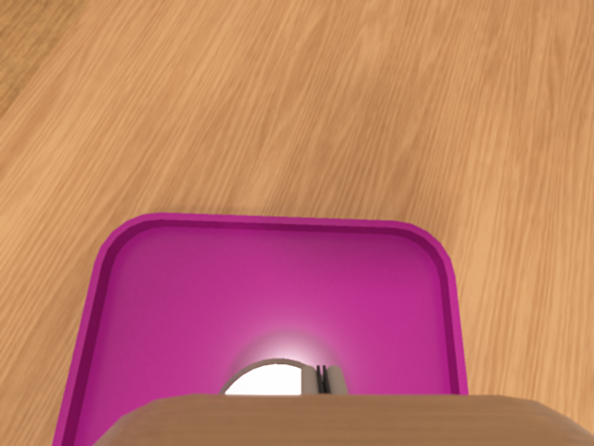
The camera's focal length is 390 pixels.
The distance of the tray near x=257, y=306 from the point at x=397, y=177 is about 15.7 cm.
From where the picture was taken, the tray near x=257, y=306 is about 28.3 cm away.
The camera sees the point at x=197, y=111 at a depth of 34.9 cm.
Along the camera's viewing axis, the point at x=15, y=250 is 30.2 cm out.
distance from the point at x=87, y=135 to the point at x=474, y=117 is roughly 34.4 cm
